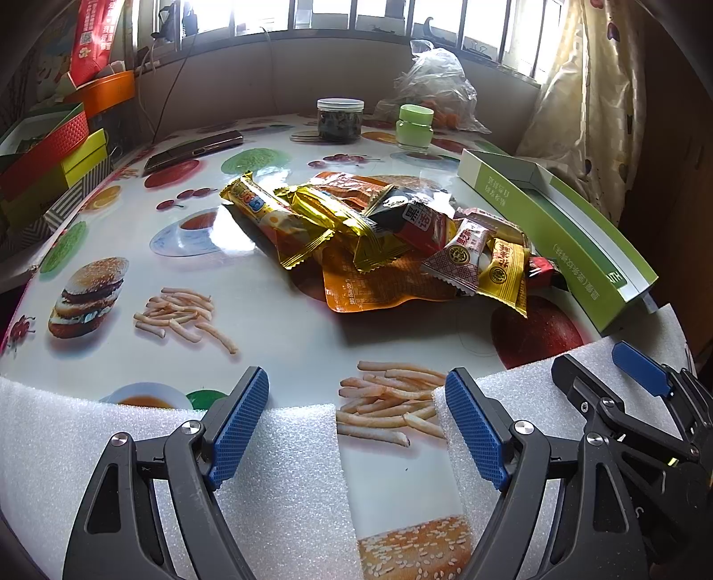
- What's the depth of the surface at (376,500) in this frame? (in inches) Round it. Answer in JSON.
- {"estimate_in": 3}
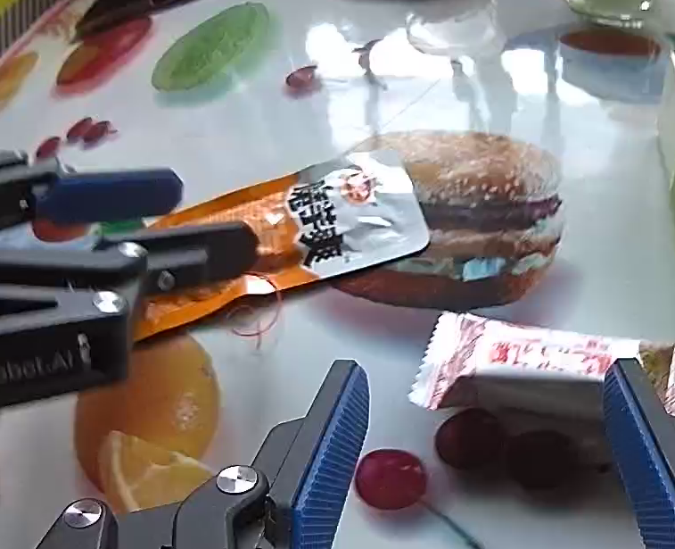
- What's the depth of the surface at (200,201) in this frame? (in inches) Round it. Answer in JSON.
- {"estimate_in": 9}
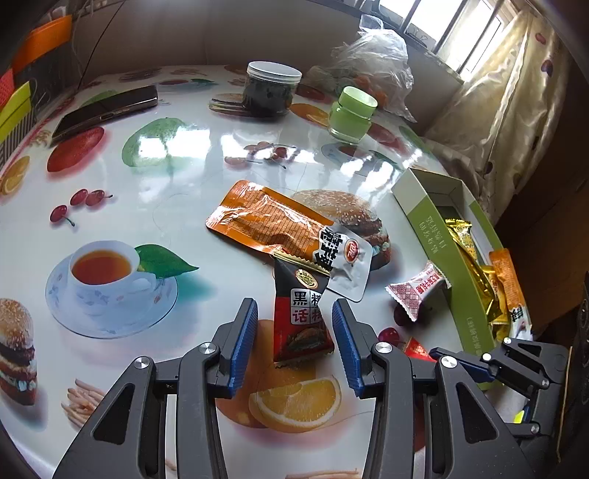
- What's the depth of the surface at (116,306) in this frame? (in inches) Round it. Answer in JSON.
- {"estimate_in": 4}
